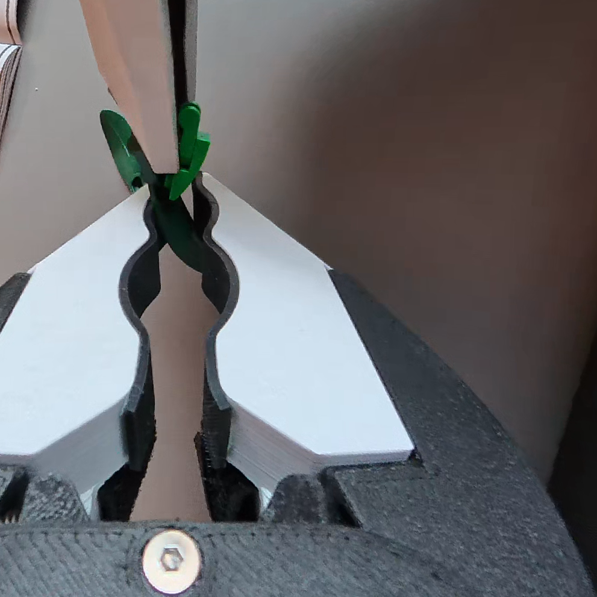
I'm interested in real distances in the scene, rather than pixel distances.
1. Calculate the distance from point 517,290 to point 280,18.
10.3 cm
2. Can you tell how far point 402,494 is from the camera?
6.9 cm
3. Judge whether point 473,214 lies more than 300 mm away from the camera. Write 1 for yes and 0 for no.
0
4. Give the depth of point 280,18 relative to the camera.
14.6 cm
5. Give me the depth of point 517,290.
12.9 cm
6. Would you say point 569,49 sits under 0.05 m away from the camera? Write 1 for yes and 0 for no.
0
